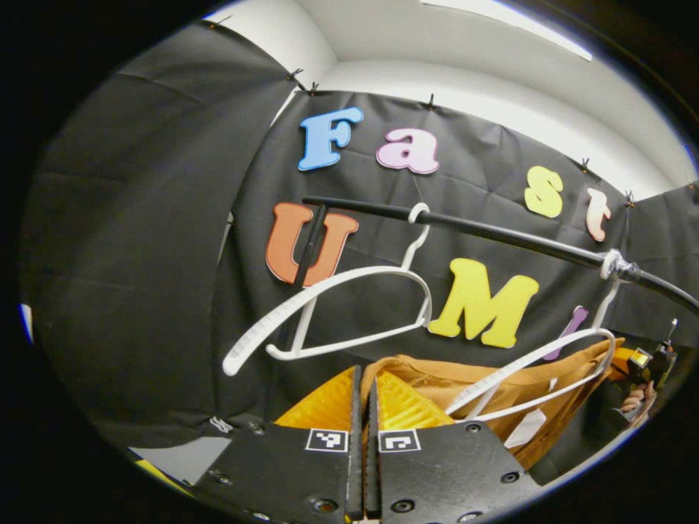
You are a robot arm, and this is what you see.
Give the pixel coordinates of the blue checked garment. Blue checked garment not found.
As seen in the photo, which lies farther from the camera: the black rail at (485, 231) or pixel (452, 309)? Pixel (452, 309).
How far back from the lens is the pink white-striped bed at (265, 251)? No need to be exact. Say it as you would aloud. No pink white-striped bed visible.
